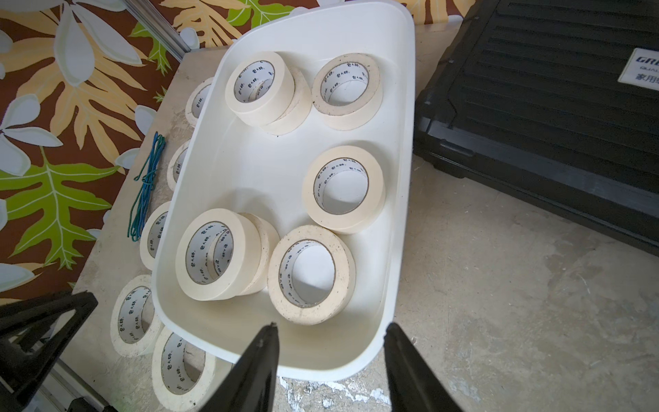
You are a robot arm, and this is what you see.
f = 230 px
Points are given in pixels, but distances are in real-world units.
> Distance of the spot at pixel [148, 225] relative to the spot at pixel [415, 286]?
roughly 46.5 cm
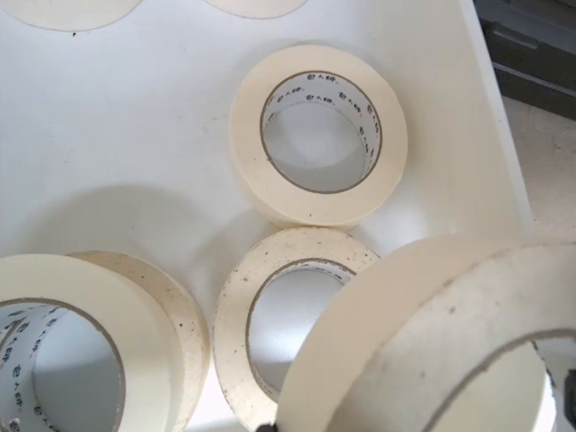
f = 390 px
> Distance of the spot at pixel [111, 193] relative to the spot at pixel [218, 1]?
roughly 15.0 cm
